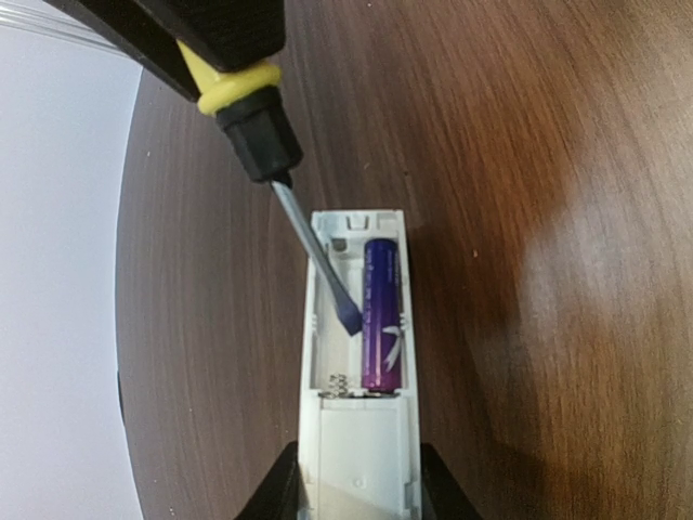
The surface at column 422, row 157 and the surface at column 643, row 434: which of them is farther from the lens? surface at column 422, row 157
How big is the depth gap between the surface at column 203, row 380 and the surface at column 570, row 259? Give it in inches. 5.6
The surface at column 552, row 126 or the surface at column 231, row 246: which one is farther away from the camera? surface at column 231, row 246
Estimate the distance between the camera and the surface at column 524, row 294. Give it in inches. 4.0
